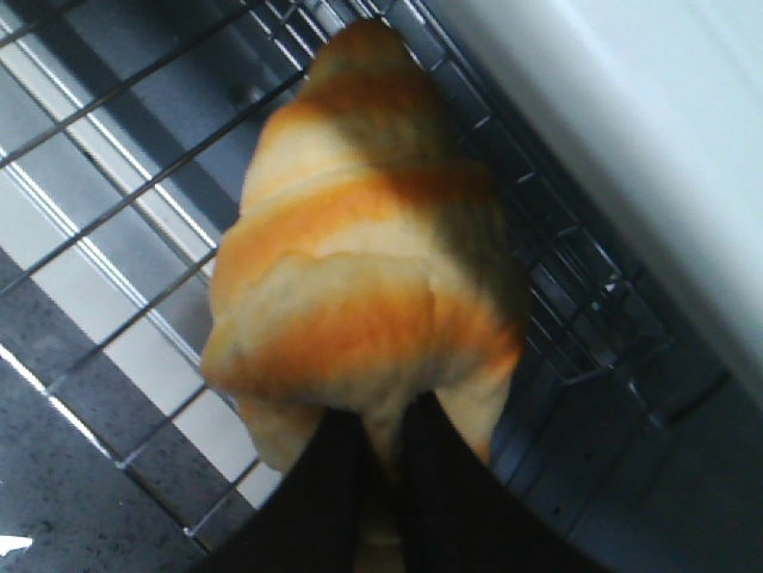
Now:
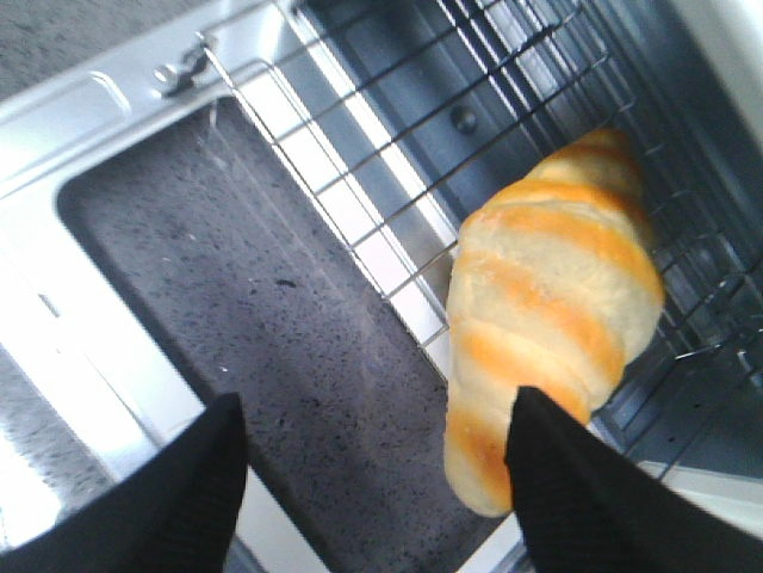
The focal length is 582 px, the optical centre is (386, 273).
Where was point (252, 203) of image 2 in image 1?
out of view
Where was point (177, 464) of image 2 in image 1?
on the gripper
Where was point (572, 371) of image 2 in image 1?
hidden
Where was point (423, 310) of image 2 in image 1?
[181, 378]
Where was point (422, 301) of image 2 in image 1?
[178, 364]
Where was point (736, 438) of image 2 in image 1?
[635, 512]
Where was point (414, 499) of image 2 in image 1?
out of view
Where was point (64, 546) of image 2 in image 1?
on the gripper
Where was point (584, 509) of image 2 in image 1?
on the gripper
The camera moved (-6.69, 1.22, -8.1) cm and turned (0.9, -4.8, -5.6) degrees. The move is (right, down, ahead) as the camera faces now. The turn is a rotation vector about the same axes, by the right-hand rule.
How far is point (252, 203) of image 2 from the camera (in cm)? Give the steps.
In image 1: out of view, so can't triangulate
Depth by eye ≈ 27.8 cm
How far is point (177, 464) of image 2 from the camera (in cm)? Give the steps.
In image 1: it moves with the camera, so can't triangulate
Depth by eye ≈ 8.6 cm
